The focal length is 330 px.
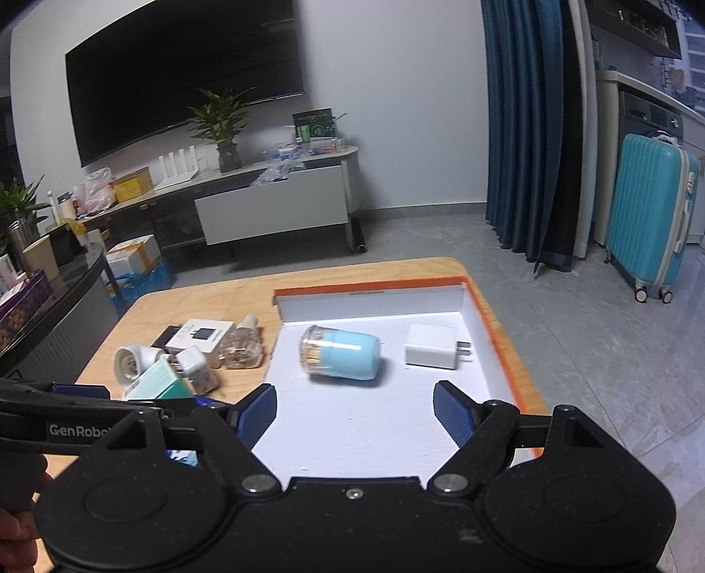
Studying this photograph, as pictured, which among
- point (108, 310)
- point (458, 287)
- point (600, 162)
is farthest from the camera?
point (600, 162)

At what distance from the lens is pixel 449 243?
55.28 inches

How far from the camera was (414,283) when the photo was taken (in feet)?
1.195

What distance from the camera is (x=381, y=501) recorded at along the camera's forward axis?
0.170 feet

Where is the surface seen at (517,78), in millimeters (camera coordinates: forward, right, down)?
(916, 623, -888)

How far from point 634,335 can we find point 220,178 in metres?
1.646

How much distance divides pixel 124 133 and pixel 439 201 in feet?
5.714

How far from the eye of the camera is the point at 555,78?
715mm

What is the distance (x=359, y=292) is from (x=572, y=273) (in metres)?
1.166

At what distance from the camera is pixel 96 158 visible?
4.110ft

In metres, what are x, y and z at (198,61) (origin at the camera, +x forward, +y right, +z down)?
(1.072, -0.727, -1.155)

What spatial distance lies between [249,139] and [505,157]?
3.916ft

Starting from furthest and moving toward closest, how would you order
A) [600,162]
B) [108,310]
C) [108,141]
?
[108,141] > [600,162] > [108,310]

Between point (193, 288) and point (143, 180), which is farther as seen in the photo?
point (143, 180)

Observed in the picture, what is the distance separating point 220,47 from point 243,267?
1.084 meters

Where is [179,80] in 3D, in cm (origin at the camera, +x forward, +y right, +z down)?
(111.0, -83.7, -109.0)

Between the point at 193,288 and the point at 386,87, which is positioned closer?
the point at 193,288

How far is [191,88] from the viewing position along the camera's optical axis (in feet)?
3.761

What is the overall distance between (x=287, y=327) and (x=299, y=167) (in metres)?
0.946

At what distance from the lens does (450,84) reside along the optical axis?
49.42 inches

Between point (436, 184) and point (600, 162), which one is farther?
point (436, 184)

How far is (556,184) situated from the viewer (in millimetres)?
904

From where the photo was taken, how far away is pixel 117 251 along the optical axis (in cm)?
115.7
